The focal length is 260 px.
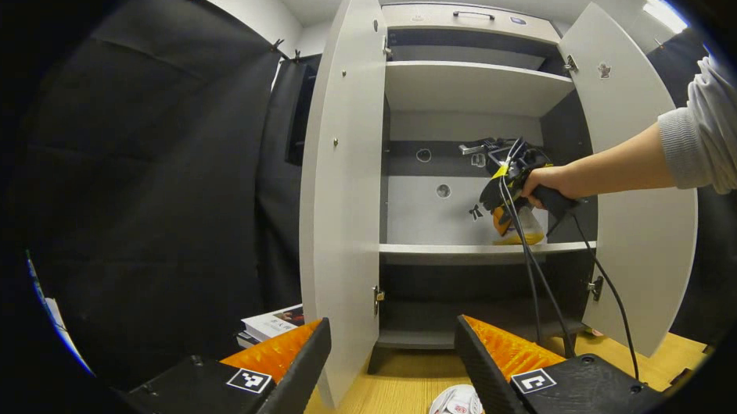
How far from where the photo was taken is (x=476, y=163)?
2.145 feet

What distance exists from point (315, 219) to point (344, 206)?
0.259 feet

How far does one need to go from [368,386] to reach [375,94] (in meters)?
0.672

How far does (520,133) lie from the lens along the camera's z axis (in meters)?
0.615

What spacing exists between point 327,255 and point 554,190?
0.342 m

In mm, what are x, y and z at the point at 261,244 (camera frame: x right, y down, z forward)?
(-431, 164, 929)

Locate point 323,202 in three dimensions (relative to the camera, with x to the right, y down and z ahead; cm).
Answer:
(-4.1, -0.4, 22.4)

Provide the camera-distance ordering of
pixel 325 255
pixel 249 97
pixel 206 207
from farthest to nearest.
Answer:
pixel 249 97, pixel 206 207, pixel 325 255

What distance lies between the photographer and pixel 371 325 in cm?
40.1

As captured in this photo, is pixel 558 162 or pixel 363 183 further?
pixel 558 162

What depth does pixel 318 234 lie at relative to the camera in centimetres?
21.4

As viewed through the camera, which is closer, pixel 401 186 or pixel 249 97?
pixel 401 186

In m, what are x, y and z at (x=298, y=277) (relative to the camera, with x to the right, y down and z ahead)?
(-0.280, 0.310, 0.919)

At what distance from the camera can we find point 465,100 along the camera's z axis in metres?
0.593

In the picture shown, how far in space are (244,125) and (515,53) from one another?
0.999 m

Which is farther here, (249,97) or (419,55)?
(249,97)

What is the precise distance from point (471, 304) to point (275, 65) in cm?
139.4

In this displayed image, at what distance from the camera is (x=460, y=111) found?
2.174 feet

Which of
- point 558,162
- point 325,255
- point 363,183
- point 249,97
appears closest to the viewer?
point 325,255

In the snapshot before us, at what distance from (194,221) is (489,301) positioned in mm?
953

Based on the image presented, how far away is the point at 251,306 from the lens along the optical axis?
2.771 ft

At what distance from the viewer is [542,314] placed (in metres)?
0.450

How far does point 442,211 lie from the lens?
0.684m
